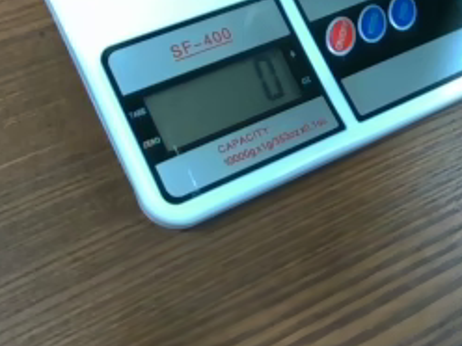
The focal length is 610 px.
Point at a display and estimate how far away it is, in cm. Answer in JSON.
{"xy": [220, 99], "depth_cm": 20.1}
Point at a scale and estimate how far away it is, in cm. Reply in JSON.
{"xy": [274, 32], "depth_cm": 21.3}
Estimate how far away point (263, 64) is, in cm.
20.9
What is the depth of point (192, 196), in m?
0.190
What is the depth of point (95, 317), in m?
0.188
